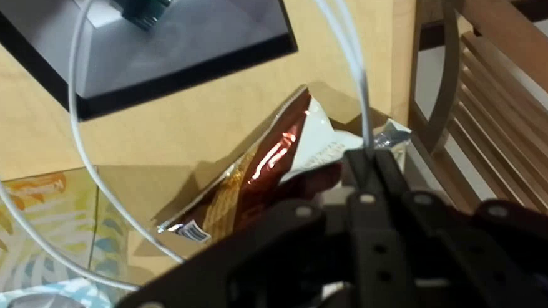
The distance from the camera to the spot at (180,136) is 48.8 centimeters.
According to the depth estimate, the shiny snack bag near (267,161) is 47.8 centimeters from the camera.
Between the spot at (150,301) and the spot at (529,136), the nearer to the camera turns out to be the spot at (150,301).
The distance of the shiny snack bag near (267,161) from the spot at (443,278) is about 37.8 centimeters.
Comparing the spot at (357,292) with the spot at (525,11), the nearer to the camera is the spot at (357,292).
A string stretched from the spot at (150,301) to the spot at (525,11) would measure 153.7 centimeters.
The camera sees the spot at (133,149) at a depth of 49.3 centimeters.
